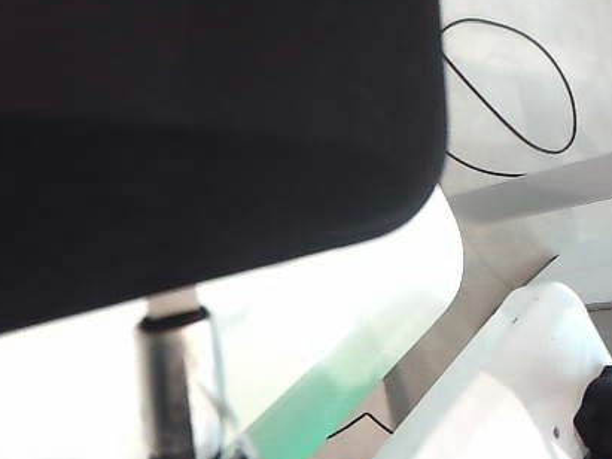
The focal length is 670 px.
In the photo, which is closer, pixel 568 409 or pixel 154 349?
pixel 154 349

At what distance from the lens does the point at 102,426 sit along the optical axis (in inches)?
11.25

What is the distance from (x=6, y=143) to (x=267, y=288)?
292 millimetres

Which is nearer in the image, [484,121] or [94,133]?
[94,133]

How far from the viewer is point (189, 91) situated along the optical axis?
7.5cm

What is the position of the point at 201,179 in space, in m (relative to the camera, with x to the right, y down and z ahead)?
(-0.012, -0.006, 0.076)

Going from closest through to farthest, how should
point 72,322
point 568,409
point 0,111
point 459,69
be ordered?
point 0,111 < point 72,322 < point 568,409 < point 459,69

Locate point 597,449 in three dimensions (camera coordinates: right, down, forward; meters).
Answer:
(0.151, 0.114, 0.370)

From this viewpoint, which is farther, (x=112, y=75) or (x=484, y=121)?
(x=484, y=121)

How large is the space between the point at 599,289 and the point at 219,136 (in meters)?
1.43

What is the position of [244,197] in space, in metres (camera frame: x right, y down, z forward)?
(-0.007, -0.004, 0.079)

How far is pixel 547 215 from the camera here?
1.73 meters

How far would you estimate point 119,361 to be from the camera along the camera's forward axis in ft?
0.97

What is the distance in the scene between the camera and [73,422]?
0.28 metres

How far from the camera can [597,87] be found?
2.11m

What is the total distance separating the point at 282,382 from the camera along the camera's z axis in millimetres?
351

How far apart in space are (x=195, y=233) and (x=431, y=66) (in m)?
0.04

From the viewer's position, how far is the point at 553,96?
1914 millimetres

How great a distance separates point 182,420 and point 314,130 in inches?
1.51

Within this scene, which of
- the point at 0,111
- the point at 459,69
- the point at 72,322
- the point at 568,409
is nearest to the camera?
the point at 0,111

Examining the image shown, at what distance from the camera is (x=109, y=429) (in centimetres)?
28.8
